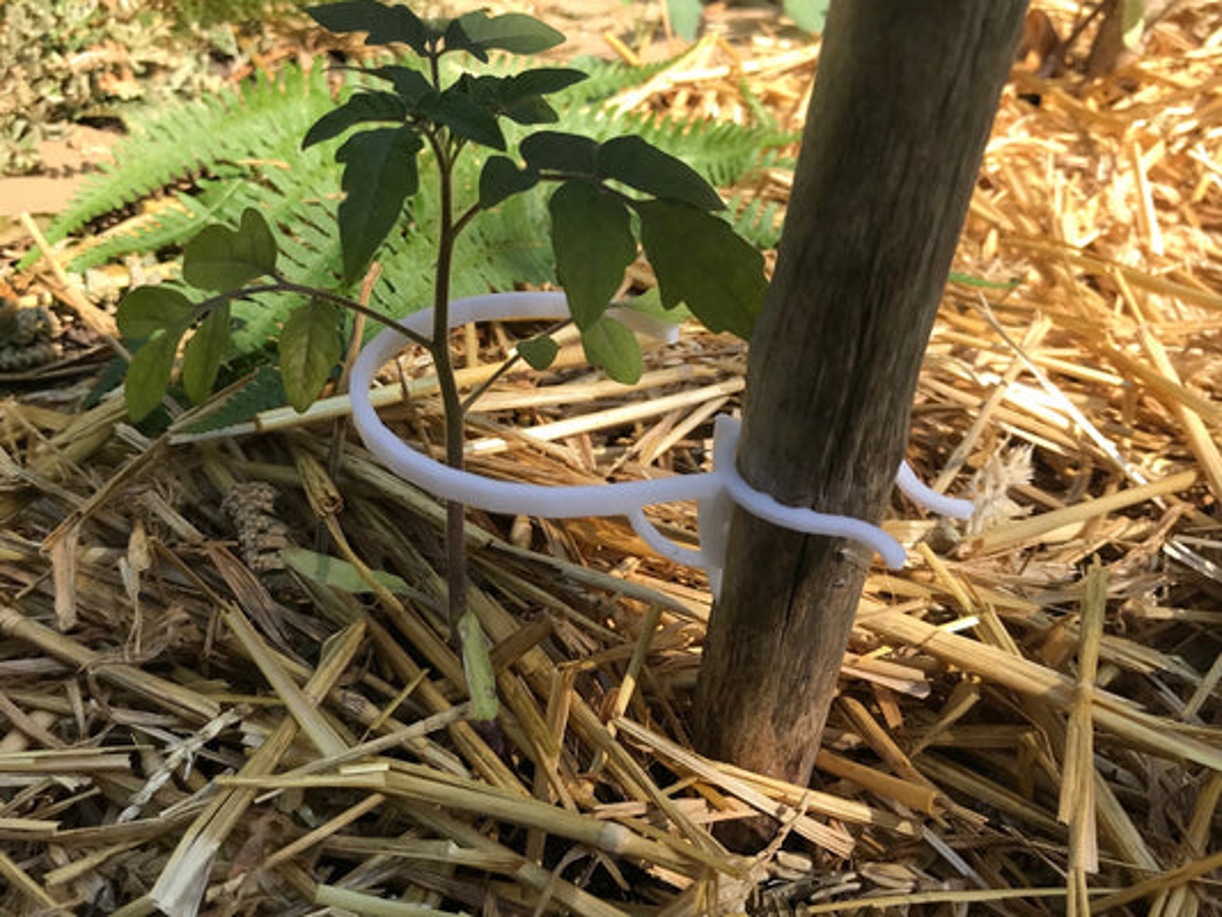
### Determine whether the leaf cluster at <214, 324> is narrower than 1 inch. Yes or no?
no

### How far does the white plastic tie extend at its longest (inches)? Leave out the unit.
5.9

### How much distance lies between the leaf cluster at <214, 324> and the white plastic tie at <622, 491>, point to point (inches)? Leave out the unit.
4.0

